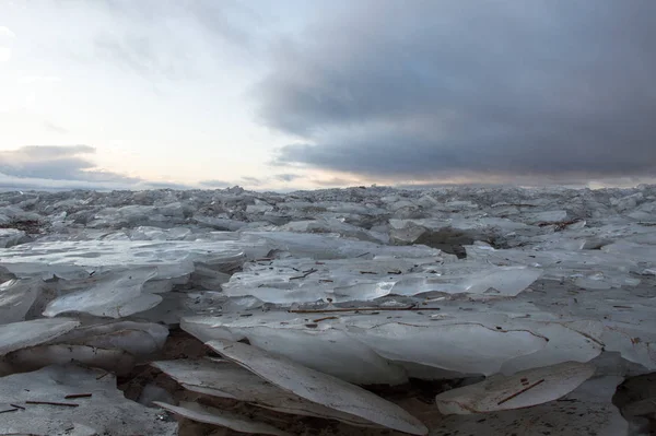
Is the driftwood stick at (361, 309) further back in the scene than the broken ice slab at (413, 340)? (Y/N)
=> Y
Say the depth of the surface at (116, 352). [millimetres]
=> Roughly 1249 millimetres.
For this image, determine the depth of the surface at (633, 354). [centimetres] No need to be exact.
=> I'd estimate 106 centimetres.
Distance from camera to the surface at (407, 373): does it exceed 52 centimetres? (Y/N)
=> Y
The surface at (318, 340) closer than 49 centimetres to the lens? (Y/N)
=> N
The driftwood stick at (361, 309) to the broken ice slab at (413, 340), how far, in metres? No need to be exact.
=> About 0.33 metres apart.
